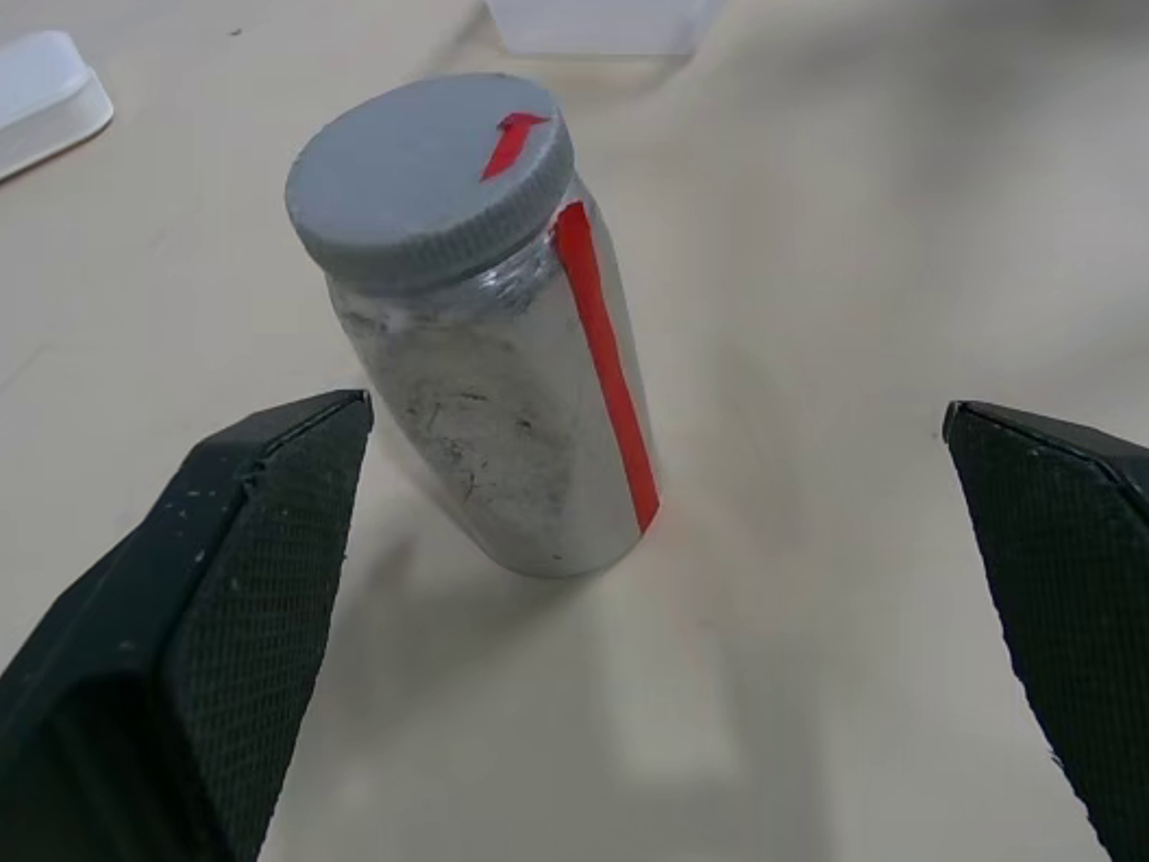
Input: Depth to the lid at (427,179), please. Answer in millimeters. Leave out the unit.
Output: 130
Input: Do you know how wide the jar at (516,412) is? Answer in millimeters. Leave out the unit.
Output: 46
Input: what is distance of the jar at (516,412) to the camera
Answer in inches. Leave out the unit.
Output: 5.9
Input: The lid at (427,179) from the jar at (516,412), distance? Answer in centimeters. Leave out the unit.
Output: 4.3
